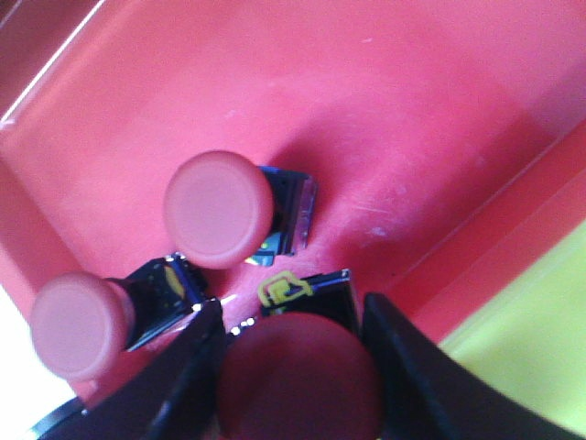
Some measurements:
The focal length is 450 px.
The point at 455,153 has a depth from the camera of 190mm.
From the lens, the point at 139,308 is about 173mm away.
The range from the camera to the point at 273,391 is 88mm.
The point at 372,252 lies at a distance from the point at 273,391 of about 117mm.
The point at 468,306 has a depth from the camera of 163mm.
